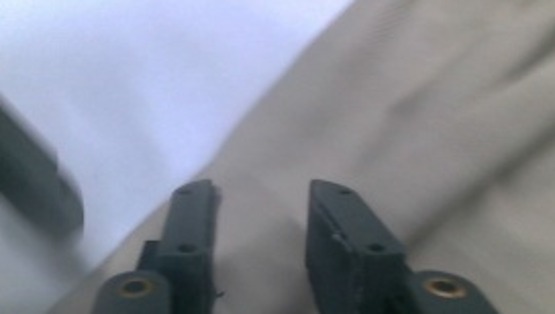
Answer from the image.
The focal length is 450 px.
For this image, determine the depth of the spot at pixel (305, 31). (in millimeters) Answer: 187 mm
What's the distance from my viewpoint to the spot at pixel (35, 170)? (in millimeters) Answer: 110 mm
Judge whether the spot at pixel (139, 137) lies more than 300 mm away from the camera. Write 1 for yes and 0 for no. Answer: 0
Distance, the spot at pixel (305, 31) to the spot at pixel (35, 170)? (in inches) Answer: 4.7 in
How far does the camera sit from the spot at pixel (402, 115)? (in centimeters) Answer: 15.4 cm
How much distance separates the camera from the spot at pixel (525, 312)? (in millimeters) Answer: 108 mm
